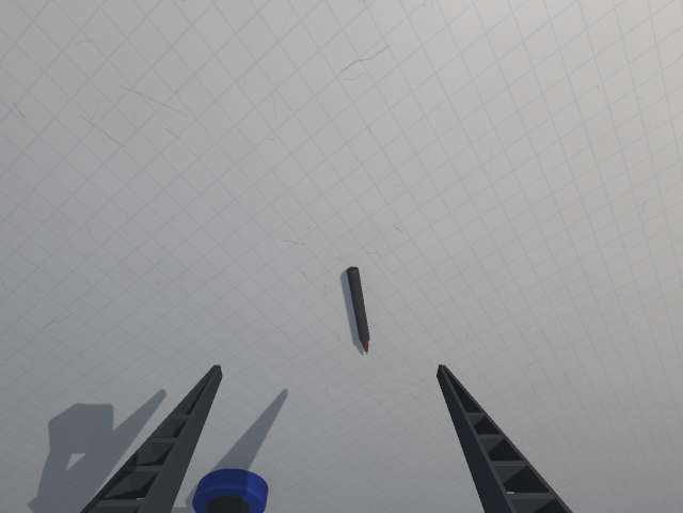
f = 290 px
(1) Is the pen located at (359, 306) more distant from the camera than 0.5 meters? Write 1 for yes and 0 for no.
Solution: 0
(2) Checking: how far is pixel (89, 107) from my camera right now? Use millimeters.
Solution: Roughly 192 millimeters from the viewpoint.
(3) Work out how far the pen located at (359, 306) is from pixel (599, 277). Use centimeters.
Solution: 22.8 centimeters
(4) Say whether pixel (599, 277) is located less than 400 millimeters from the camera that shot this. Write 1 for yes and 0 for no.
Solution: 1
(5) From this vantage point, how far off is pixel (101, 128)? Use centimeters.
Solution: Estimated at 19.8 centimeters.
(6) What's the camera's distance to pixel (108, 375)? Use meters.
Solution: Maybe 0.287 meters.
